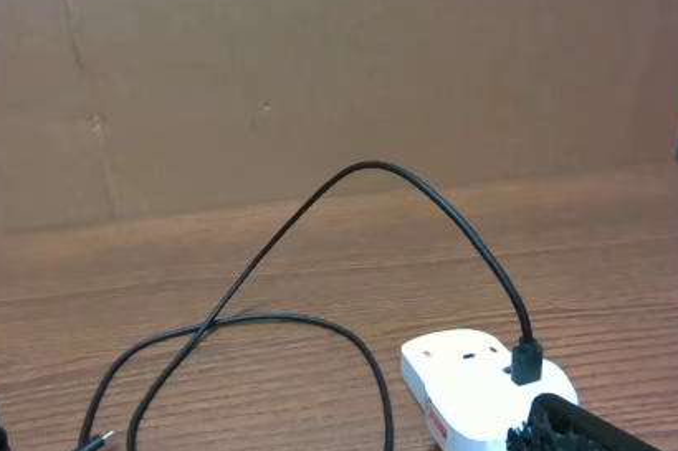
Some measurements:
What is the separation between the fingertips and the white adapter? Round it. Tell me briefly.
Close to 20cm.
